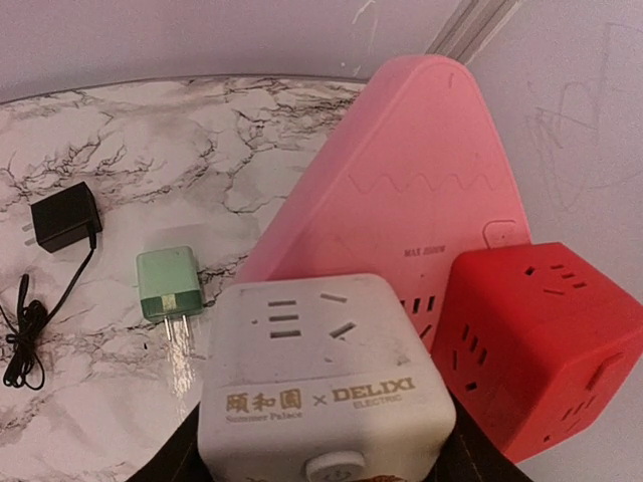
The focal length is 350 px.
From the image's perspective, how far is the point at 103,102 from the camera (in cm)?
26.5

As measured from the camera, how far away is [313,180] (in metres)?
0.104

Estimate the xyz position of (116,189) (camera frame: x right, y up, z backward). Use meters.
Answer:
(-0.158, 0.040, -0.246)

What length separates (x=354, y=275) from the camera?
98 millimetres

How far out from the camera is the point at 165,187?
258 mm

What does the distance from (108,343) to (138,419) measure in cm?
5.8

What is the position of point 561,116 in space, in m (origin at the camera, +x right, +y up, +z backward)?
(0.206, 0.101, -0.226)

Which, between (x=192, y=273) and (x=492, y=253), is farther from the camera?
(x=192, y=273)

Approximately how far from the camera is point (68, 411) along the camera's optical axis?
18.5 centimetres

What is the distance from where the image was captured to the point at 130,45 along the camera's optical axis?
25.4cm

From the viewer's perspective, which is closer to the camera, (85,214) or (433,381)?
(433,381)

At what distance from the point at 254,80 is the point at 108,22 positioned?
154mm

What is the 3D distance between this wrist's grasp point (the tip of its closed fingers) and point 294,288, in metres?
0.039

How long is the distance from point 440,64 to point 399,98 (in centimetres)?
1.9

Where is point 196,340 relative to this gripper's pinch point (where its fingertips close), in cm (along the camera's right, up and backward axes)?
(-8.4, -2.0, -13.6)

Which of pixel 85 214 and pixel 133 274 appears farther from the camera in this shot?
pixel 133 274

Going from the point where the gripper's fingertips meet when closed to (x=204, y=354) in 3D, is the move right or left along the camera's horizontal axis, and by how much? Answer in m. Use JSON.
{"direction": "left", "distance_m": 0.078}

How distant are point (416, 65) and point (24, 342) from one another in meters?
0.277

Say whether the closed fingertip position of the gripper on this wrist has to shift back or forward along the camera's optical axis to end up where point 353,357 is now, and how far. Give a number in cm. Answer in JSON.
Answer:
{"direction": "back", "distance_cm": 2.3}

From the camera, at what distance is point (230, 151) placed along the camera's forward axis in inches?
11.15

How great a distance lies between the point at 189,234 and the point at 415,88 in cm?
20.7

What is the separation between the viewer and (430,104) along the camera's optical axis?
9.2cm

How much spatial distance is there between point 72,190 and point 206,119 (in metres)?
0.132

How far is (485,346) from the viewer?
0.310 feet

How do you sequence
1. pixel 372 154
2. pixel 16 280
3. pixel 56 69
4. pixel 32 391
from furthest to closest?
pixel 56 69
pixel 16 280
pixel 32 391
pixel 372 154

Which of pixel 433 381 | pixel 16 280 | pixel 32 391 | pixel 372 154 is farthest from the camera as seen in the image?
pixel 16 280

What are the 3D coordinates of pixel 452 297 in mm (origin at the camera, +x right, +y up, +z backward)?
(49, -21, -114)
